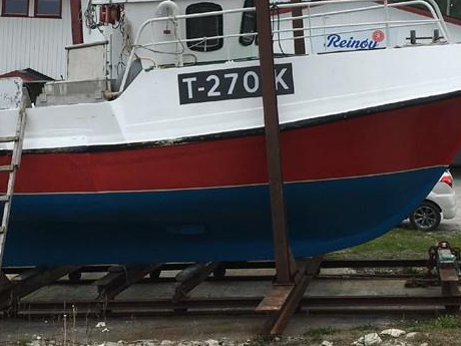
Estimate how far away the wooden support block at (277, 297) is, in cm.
753.5
